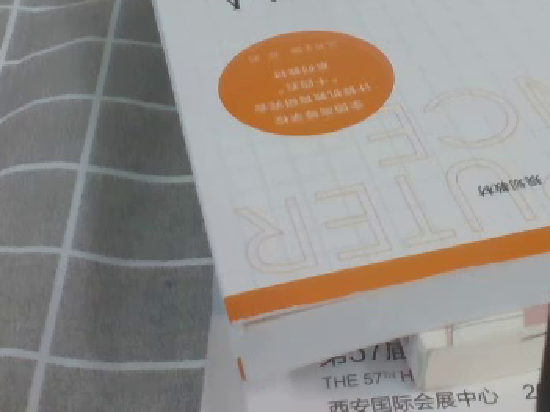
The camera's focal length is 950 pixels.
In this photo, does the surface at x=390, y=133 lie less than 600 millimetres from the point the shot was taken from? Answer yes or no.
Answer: yes
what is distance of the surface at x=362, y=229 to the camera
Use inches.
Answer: I'd say 9.2 inches.
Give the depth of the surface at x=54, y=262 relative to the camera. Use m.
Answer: Approximately 0.300 metres.
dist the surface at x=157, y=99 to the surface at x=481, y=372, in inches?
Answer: 6.8 inches
